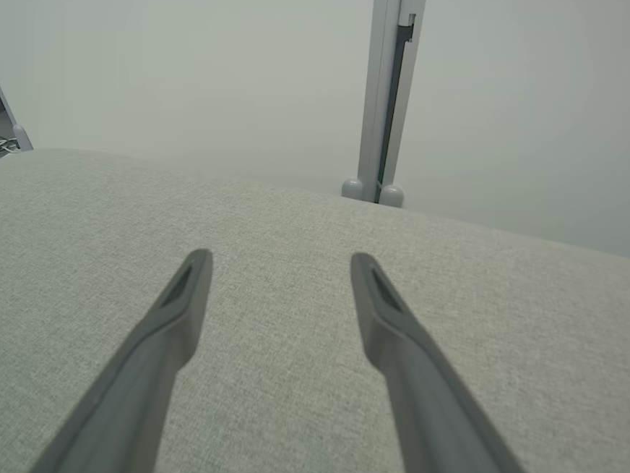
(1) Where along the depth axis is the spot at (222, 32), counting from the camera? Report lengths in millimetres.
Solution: 585 millimetres.
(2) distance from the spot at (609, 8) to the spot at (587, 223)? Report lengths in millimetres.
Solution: 283 millimetres.
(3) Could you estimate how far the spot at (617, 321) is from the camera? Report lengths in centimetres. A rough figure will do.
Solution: 24 centimetres.
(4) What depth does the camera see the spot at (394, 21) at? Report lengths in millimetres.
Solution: 500 millimetres.
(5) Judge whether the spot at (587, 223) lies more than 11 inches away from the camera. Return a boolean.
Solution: True
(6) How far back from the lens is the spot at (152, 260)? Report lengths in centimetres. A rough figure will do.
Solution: 26 centimetres.
